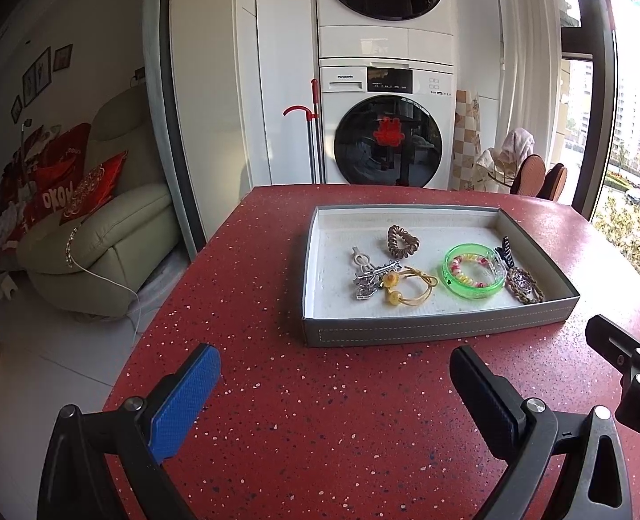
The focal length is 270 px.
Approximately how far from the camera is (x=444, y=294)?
26.2 centimetres

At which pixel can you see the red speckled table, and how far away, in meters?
(331, 430), 0.166 meters

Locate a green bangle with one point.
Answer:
(475, 290)

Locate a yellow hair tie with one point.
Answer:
[408, 290]

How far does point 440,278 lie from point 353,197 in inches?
10.12

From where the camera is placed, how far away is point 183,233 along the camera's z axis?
44.70 inches

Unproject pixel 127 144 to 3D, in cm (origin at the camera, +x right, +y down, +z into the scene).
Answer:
(-99.7, -59.9, 106.7)

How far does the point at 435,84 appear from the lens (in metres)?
0.936

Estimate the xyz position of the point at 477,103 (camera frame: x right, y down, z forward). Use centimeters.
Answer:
(75.4, -77.4, 101.5)

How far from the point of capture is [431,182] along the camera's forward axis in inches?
47.89

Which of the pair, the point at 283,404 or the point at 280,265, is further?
the point at 280,265

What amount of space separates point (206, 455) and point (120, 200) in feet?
3.238

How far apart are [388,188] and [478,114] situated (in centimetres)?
101.2

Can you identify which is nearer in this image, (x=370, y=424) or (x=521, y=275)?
(x=370, y=424)

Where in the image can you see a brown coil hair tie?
(403, 240)

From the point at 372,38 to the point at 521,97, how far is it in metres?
0.687

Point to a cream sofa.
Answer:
[95,237]

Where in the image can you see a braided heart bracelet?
[524,284]

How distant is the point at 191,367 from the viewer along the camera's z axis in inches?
3.49

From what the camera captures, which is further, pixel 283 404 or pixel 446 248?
pixel 446 248

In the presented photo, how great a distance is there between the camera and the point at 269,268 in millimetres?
331

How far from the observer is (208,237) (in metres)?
1.135

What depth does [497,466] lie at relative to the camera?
0.390 feet
